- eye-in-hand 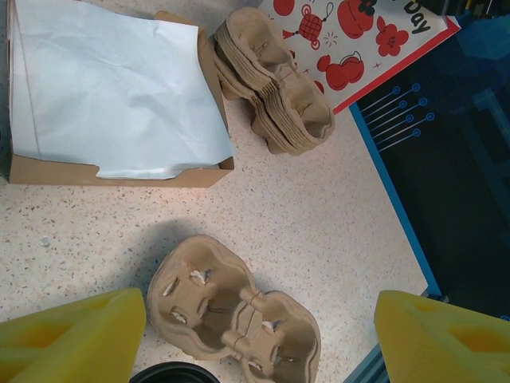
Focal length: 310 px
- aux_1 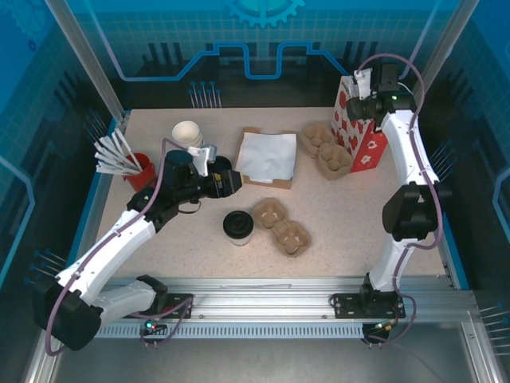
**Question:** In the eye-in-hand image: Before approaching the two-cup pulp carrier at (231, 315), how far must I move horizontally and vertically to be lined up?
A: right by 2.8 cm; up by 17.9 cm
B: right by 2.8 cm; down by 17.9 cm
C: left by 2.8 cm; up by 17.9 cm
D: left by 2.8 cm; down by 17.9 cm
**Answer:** D

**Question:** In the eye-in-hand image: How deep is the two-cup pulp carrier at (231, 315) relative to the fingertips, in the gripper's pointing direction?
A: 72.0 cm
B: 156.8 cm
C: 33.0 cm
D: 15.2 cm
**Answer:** D

